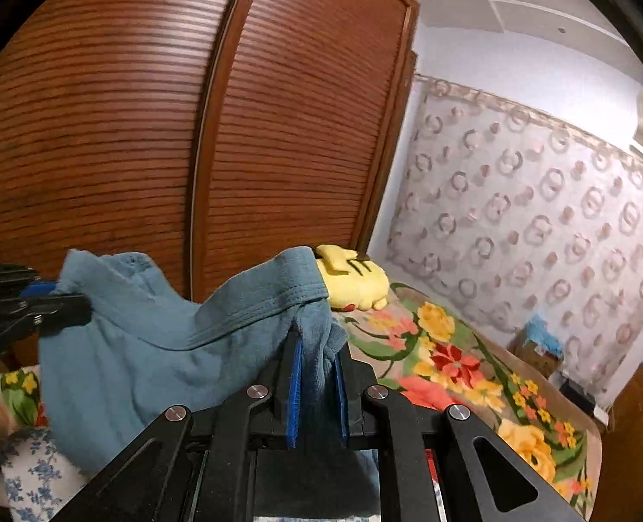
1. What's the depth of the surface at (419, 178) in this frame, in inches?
About 72.7 inches.
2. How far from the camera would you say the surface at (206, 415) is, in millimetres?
About 66 millimetres.
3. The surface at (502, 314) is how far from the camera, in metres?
About 1.480 metres.
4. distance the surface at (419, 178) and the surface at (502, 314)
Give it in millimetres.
About 1124 millimetres.
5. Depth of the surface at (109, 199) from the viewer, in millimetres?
About 499 millimetres.
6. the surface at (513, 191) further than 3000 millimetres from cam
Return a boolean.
False
